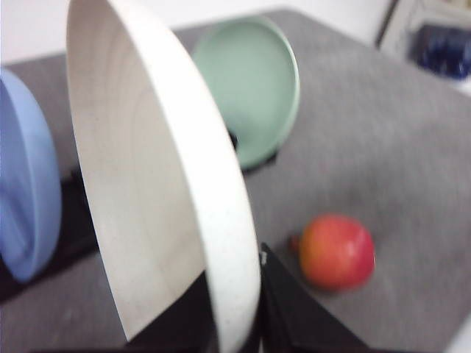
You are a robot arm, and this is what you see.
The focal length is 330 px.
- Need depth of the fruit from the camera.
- around 333 mm
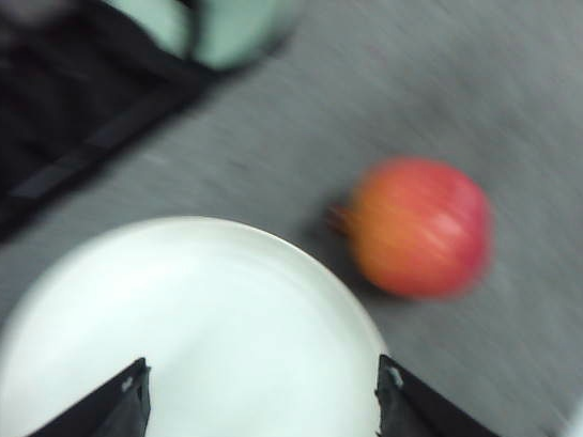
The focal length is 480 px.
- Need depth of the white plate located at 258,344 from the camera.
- around 287 mm
